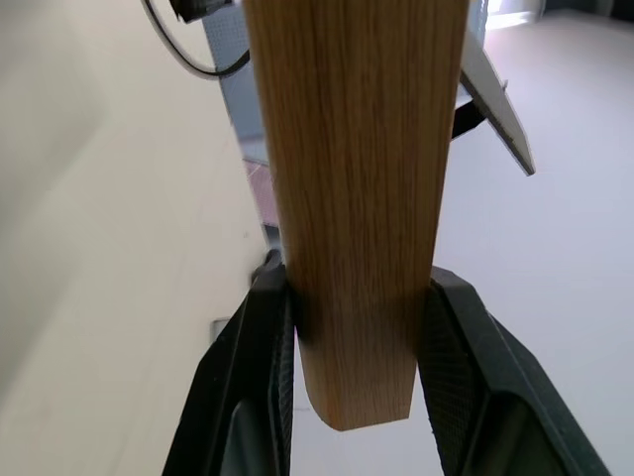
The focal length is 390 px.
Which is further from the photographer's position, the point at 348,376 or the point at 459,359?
the point at 348,376

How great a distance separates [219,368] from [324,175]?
3.7cm

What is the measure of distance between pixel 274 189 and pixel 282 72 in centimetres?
2.1

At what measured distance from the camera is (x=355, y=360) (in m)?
0.092

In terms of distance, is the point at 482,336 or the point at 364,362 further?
the point at 364,362

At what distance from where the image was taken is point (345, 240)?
0.241 feet

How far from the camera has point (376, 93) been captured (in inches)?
2.44

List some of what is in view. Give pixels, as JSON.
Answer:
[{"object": "black cable", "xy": [183, 56]}, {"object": "thin grey panel", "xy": [494, 100]}, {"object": "pale table", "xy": [89, 248]}]

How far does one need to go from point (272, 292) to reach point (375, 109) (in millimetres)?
41

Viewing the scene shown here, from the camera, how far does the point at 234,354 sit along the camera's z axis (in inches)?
2.55

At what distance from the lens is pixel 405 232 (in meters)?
0.074

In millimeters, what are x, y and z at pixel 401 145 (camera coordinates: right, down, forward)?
(15, -16, 66)

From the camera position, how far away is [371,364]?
94 mm

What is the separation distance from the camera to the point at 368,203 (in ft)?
0.231

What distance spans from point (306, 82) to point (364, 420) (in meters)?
0.090

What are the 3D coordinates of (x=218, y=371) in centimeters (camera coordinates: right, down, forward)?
(-1.5, 2.2, 6.3)

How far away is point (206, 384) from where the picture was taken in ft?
0.203
